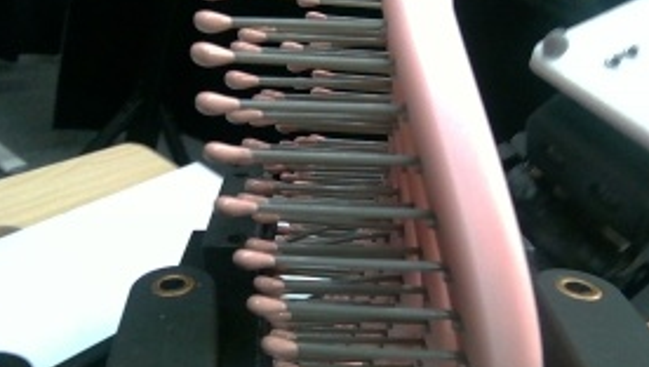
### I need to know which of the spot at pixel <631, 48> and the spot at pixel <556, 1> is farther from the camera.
the spot at pixel <556, 1>

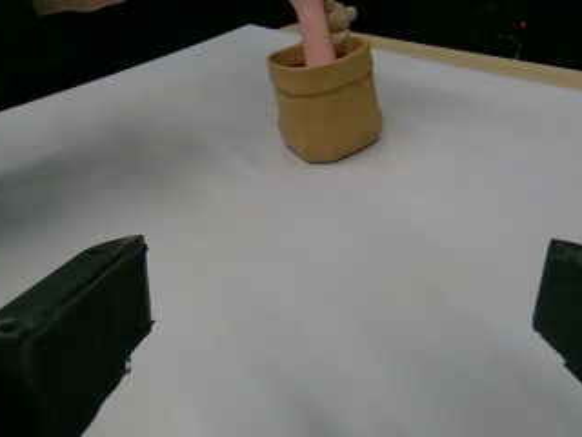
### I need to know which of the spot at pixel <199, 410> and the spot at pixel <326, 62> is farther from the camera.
the spot at pixel <326, 62>

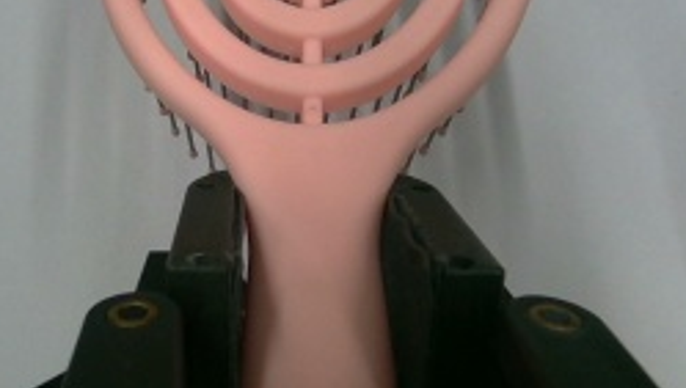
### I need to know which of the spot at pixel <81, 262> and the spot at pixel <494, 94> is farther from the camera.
the spot at pixel <494, 94>

